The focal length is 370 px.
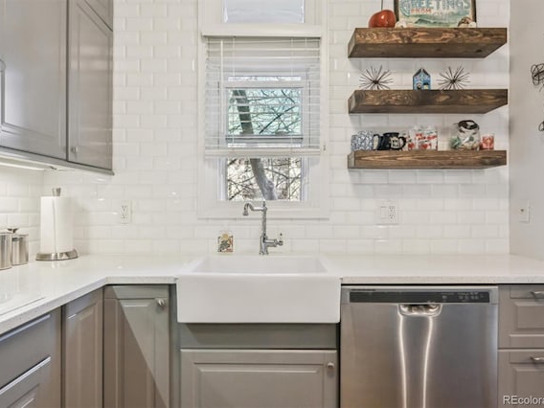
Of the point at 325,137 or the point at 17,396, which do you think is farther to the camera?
the point at 325,137

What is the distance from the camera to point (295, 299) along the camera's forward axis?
153 centimetres

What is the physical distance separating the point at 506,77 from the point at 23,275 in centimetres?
275

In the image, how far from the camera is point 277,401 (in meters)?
1.56

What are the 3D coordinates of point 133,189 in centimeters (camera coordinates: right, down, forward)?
(-82, -9, 220)

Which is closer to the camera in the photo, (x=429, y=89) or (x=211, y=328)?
(x=211, y=328)

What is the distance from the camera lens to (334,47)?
2228 mm

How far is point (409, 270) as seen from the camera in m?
1.70

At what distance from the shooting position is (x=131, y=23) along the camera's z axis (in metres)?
2.19

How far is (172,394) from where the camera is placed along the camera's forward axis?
5.17 feet

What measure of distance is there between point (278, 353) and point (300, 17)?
1.90 metres

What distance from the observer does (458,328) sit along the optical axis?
158 centimetres

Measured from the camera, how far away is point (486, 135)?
7.28ft

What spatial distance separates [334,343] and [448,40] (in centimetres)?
166

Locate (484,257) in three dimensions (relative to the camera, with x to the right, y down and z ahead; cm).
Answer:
(118, 30, 214)

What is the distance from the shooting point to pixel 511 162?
7.34ft

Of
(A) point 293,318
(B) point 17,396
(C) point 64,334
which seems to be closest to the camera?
(B) point 17,396

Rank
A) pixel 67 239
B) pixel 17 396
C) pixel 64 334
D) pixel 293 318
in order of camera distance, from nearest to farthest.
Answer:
pixel 17 396 < pixel 64 334 < pixel 293 318 < pixel 67 239

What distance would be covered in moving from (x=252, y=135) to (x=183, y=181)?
1.61 feet

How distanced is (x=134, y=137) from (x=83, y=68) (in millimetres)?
474

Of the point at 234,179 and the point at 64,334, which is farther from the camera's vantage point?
the point at 234,179

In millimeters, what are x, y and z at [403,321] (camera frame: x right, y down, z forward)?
(545, 487, 1577)

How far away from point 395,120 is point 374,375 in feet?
4.65
